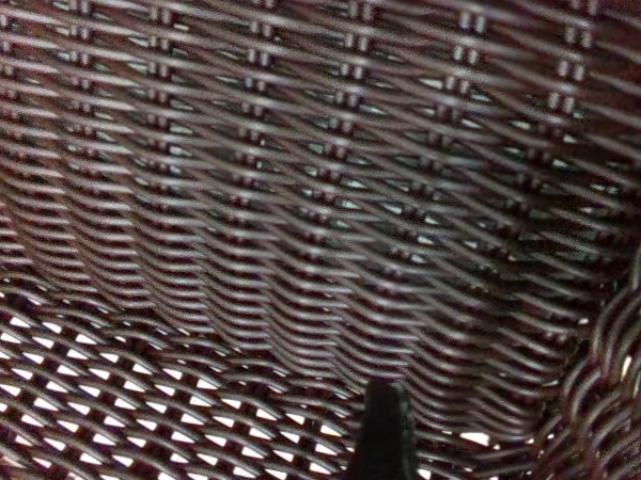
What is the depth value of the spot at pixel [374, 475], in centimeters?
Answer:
9.3
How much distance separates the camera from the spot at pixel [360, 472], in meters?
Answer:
0.094
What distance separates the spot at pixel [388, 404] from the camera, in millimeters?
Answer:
117
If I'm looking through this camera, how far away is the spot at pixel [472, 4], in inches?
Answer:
5.7
